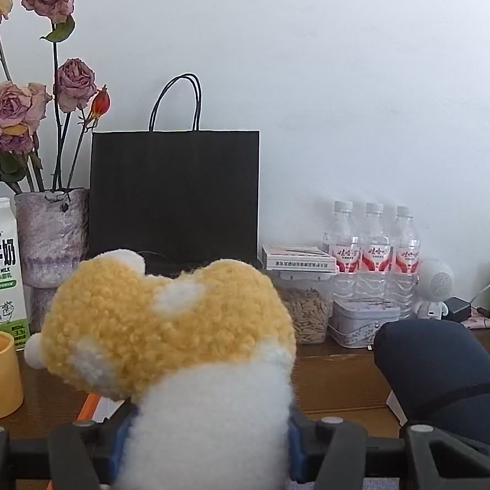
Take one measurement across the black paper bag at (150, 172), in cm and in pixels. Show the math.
True size ≈ 25.0 cm
Edges: (90, 170), (259, 178)
Size in pixels = √((259 − 90)² + (178 − 170)²) = 169 px
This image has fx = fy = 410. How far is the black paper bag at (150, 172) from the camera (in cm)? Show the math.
Distance from the camera = focal length × true size ÷ size in pixels = 410 × 25.0 ÷ 169 = 60.7 cm
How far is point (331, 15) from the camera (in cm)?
60.5
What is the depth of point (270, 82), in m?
0.642
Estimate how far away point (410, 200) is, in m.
0.702
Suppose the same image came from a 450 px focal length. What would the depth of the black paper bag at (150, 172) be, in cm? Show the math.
Distance from the camera = focal length × true size ÷ size in pixels = 450 × 25.0 ÷ 169 = 66.6 cm
